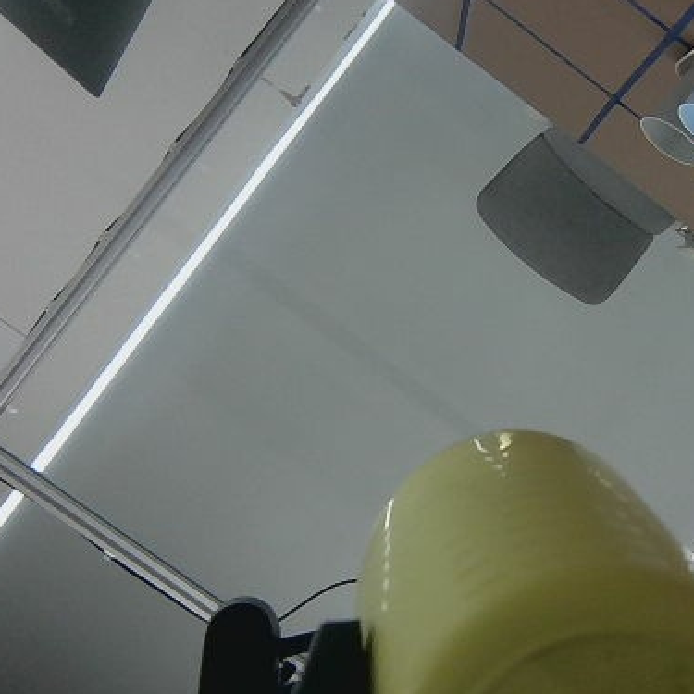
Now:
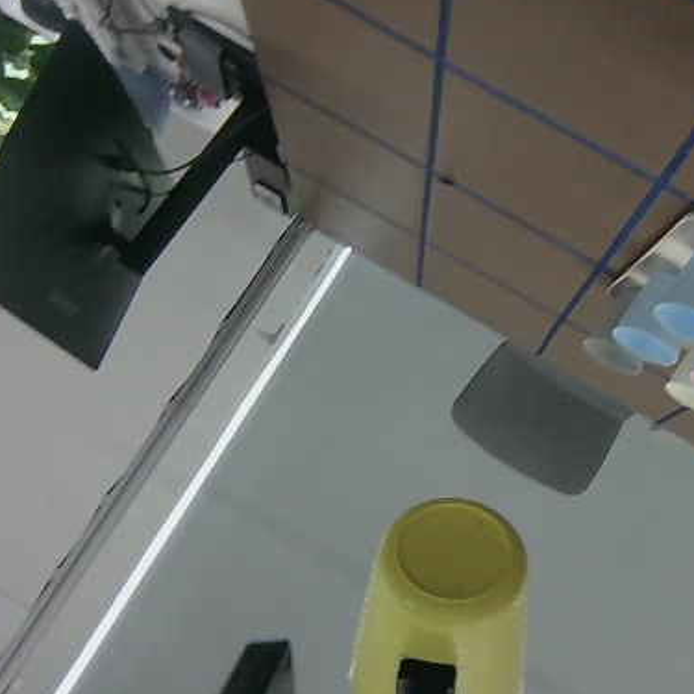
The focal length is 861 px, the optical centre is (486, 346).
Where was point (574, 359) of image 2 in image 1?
[622, 148]
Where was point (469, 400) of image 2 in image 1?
[496, 192]
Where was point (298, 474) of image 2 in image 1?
[313, 247]
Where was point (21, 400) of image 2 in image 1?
[31, 134]
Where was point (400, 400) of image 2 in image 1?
[426, 184]
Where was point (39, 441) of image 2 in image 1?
[49, 179]
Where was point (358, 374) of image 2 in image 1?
[384, 150]
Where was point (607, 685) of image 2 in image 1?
hidden
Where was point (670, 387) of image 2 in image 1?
out of view
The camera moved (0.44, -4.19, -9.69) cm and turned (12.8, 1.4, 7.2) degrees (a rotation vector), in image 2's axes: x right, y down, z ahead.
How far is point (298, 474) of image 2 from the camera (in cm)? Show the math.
Same point in image 1: (313, 247)
Lens distortion: small
With the camera's turn undone = (313, 247) rotated by (-12.8, -1.4, -7.2) degrees = (292, 464)
Disparity in y = 464 − 474 = -10 px
Pixels from centre = 464 − 346 = 118 px
Depth = (focal length × move down − pixels from centre × move ahead) ÷ disparity = (861 × (-4.19) − 118 × (-9.69)) ÷ (-10) = (-3607.59 − (-1143.42)) ÷ (-10) = -2464.17 ÷ (-10) = 246.4 cm
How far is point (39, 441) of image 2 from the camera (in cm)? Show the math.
Same point in image 1: (49, 179)
Lens distortion: small
With the camera's turn undone = (49, 179) rotated by (-12.8, -1.4, -7.2) degrees = (22, 429)
Disparity in x = 22 − 39 = -17 px
Pixels from centre = 22 − 486 = -464 px
Depth = (focal length × move right − pixels from centre × move ahead) ÷ disparity = (861 × 0.44 − (-464) × (-9.69)) ÷ (-17) = (378.84 − 4496.16) ÷ (-17) = -4117.32 ÷ (-17) = 242.2 cm
